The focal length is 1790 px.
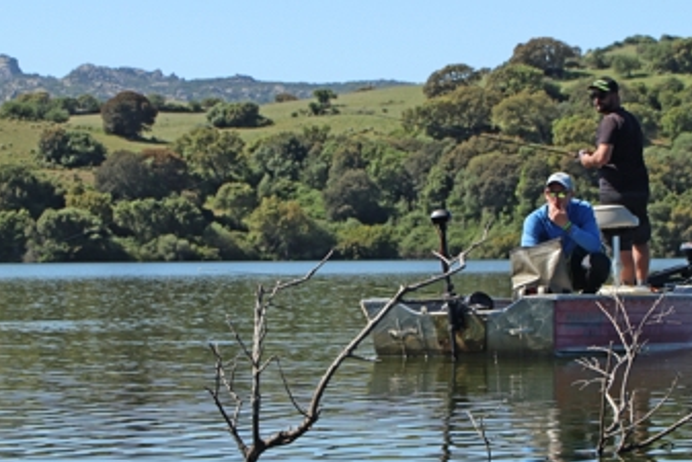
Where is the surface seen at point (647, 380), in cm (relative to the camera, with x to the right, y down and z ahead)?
(383, 190, 2274)

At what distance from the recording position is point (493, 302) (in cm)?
2778

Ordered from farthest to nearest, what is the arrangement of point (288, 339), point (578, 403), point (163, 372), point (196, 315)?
point (196, 315), point (288, 339), point (163, 372), point (578, 403)

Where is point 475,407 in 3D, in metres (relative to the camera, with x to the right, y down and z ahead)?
(1.45, 1.97, 20.03)

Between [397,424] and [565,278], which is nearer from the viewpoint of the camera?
[397,424]

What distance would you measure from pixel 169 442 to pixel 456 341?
32.3 feet

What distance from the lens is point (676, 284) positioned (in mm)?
28739

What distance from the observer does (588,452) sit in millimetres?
15954

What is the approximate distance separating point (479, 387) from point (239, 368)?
509cm

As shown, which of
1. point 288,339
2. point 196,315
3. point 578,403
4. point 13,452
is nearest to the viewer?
point 13,452

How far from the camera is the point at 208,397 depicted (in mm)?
21499

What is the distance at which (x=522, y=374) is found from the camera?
23930 millimetres

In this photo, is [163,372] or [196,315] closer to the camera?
[163,372]

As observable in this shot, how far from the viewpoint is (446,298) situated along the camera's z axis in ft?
88.1

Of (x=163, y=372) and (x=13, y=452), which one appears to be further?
(x=163, y=372)

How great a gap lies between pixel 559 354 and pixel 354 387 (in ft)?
14.2

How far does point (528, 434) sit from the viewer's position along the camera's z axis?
17.4 m

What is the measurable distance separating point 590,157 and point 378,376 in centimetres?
455

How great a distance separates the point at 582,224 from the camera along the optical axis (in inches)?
1014

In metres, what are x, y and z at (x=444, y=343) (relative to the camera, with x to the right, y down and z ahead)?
(1.47, 1.68, 26.64)

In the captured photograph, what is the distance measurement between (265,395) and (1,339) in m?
13.1

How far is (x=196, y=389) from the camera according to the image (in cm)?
2252

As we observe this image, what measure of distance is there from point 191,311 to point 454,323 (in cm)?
1986
